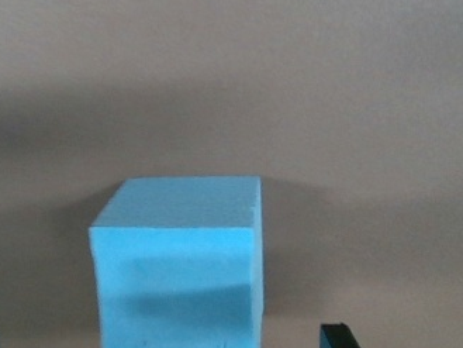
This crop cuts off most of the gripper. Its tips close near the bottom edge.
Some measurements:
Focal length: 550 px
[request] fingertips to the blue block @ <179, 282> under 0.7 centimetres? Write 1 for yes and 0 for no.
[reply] 0
